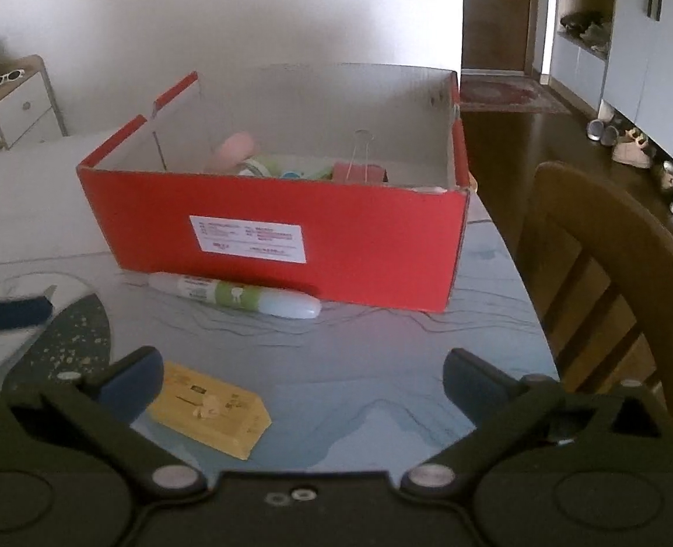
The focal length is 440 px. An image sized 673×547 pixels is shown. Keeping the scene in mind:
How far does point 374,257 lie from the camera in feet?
0.870

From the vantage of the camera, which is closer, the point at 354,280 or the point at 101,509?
the point at 101,509

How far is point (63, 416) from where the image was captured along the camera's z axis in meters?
0.073

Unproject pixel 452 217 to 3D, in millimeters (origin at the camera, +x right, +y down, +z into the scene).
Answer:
(63, -30, 230)

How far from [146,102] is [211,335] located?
3.633 ft

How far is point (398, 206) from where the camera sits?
0.231 meters

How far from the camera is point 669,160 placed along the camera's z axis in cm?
153.4

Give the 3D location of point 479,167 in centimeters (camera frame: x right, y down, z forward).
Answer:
(62.0, -44.8, 176.6)

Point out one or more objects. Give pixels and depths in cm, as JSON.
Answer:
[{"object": "wooden chair", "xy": [635, 290], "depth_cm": 32.2}, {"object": "open red cardboard box", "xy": [273, 231], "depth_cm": 26.6}, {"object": "small flat yellow box", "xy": [209, 406], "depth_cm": 21.8}, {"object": "dark speckled round mat", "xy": [75, 336], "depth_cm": 28.9}, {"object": "red binder clip", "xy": [358, 170], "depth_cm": 38.3}]

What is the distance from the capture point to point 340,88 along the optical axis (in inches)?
15.40

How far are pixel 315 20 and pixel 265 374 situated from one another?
1.050m

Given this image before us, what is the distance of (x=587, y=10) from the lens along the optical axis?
6.635ft

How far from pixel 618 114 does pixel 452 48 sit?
57.24 inches

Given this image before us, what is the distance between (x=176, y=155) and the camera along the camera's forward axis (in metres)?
0.399

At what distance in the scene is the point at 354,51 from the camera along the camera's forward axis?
3.562 feet

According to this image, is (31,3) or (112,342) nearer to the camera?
(112,342)

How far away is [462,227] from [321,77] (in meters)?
0.238

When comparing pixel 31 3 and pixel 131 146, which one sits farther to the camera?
pixel 31 3
